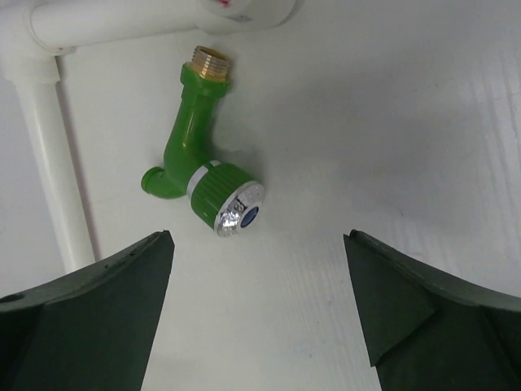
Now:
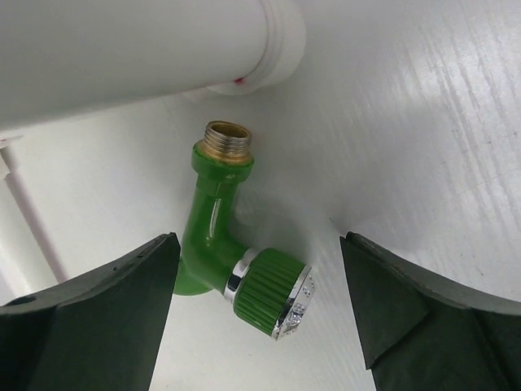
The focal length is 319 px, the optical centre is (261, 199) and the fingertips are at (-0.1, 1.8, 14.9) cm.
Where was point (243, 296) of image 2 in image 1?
[198, 191]
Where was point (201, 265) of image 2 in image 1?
[177, 168]
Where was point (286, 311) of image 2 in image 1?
[226, 204]
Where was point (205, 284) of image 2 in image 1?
[179, 188]
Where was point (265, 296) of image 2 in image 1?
[214, 192]
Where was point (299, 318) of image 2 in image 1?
[239, 215]
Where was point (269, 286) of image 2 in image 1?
[218, 186]
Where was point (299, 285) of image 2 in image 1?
[242, 189]
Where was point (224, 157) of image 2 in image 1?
[204, 73]
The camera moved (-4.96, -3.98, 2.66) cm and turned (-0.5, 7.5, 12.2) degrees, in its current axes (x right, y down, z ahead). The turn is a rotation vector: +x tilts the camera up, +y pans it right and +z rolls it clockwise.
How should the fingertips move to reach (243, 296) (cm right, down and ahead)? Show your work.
Same point in image 1: (198, 191)
Lens distortion: small
Corrected for the turn = (198, 191) rotated by (0.5, -7.5, -12.2) degrees = (153, 206)
Parallax in x = 153 - 243 = -90 px
Pixels from centre = 153 - 261 = -108 px
Depth = (focal length × move right - pixels from centre × move ahead) / parallax = (319 × (-4.96) - (-108) × 2.66) / (-90) = (-1582.24 - (-287.28)) / (-90) = -1294.96 / (-90) = 14.4 cm
Right of the camera = (x - centre x) × depth / focal length = (243 - 261) × 14.4 / 319 = -0.8 cm
Down from the camera = (y - centre y) × depth / focal length = (296 - 199) × 14.4 / 319 = 4.4 cm
Offset = (right, down, depth) - fingertips = (-0.8, 4.4, 14.4) - (-0.1, 1.8, 14.9) = (-0.7, 2.6, -0.5) cm
Between the fingers? maybe
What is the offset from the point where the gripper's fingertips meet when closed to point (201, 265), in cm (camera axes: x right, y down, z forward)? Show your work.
Same point in image 1: (177, 168)
Lens distortion: small
Corrected for the turn = (177, 168) rotated by (0.5, -7.5, -12.2) degrees = (125, 188)
Parallax in y = 188 - 265 = -77 px
Pixels from centre = 188 - 199 = -11 px
Depth = (focal length × move down - pixels from centre × move ahead) / parallax = (319 × (-3.98) - (-11) × 2.66) / (-77) = (-1269.62 - (-29.26)) / (-77) = -1240.36 / (-77) = 16.1 cm
Right of the camera = (x - centre x) × depth / focal length = (201 - 261) × 16.1 / 319 = -3.0 cm
Down from the camera = (y - centre y) × depth / focal length = (265 - 199) × 16.1 / 319 = 3.3 cm
Offset = (right, down, depth) - fingertips = (-3.0, 3.3, 16.1) - (-0.1, 1.8, 14.9) = (-2.9, 1.5, 1.2) cm
Between the fingers? no
